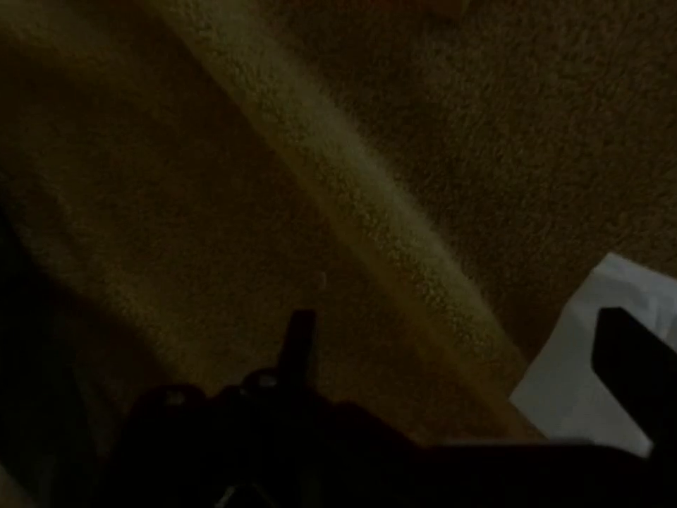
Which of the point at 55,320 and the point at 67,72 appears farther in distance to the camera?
the point at 55,320

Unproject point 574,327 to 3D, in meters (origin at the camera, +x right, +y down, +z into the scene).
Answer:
(0.090, 0.028, 0.193)

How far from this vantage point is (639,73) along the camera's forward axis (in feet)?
0.638

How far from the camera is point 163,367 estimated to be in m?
0.284

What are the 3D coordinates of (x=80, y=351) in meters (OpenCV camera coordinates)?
(-0.148, 0.056, 0.305)

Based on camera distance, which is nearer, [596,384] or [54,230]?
[596,384]

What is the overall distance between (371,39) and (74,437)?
26.6 cm

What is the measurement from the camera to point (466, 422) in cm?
24.0

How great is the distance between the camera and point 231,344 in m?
0.269

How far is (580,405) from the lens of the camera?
185 mm

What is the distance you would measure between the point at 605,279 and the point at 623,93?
0.239 ft

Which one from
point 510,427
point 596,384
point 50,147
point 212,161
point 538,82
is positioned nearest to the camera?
point 596,384

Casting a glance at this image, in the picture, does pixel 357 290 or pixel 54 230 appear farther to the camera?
pixel 54 230

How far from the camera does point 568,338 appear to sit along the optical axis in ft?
0.632

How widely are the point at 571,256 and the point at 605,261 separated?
0.014 metres

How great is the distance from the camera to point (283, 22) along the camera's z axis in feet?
0.740

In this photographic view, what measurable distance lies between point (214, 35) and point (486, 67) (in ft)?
0.377

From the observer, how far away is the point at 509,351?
216 millimetres

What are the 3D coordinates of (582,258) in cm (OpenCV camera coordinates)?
(10.3, 0.2, 21.3)

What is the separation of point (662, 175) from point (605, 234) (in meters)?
0.031

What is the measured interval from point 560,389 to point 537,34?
13.7cm

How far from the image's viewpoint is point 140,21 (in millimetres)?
240

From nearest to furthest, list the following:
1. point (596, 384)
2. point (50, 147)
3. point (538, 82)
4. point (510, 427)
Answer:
point (596, 384)
point (538, 82)
point (510, 427)
point (50, 147)
